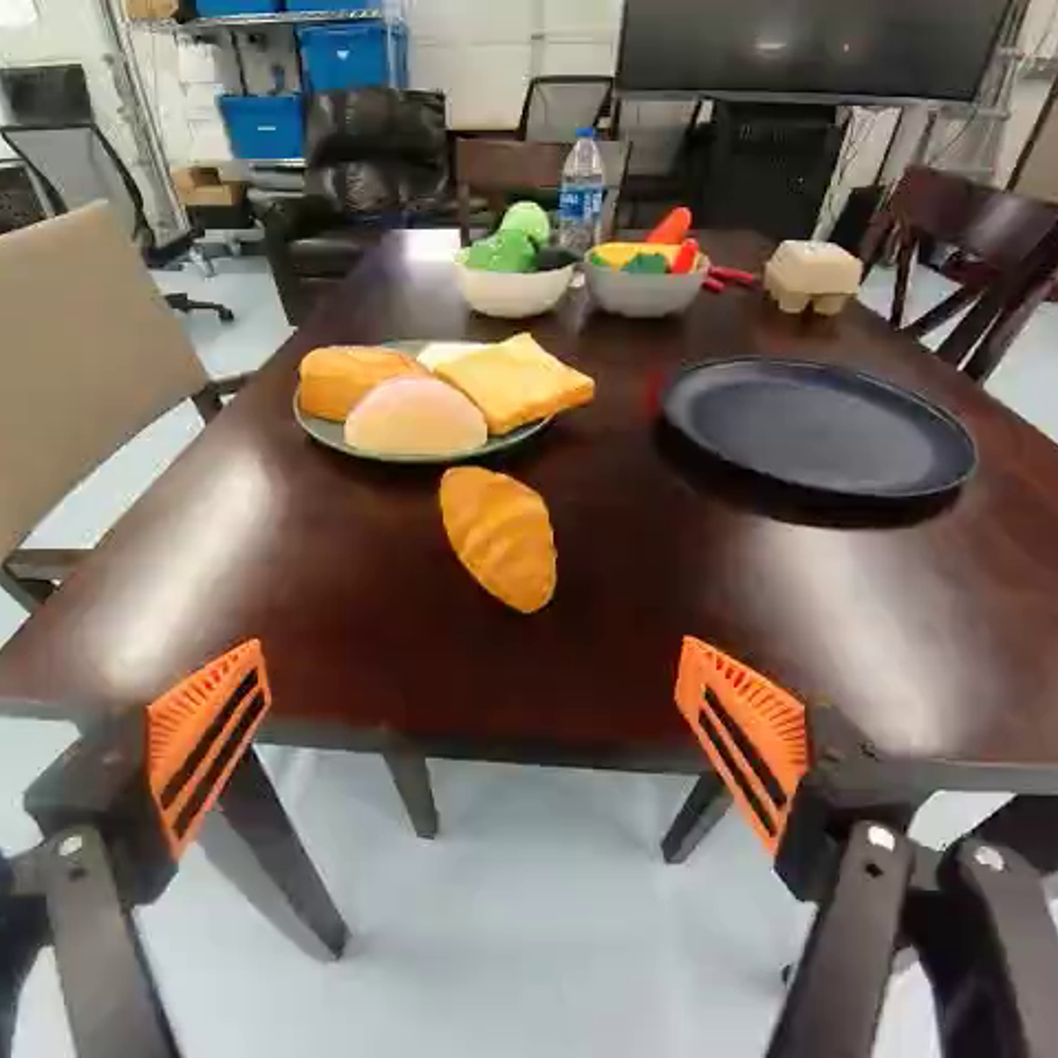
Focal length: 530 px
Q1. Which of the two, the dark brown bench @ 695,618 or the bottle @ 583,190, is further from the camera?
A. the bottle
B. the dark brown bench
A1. A

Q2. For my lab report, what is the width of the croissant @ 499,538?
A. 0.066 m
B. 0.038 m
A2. A

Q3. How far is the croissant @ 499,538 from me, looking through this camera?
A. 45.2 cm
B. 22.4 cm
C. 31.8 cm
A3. C

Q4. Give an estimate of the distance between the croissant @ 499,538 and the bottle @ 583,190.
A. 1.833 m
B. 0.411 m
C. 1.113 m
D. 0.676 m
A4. D

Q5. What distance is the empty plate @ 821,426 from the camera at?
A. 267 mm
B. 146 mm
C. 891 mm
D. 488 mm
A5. D

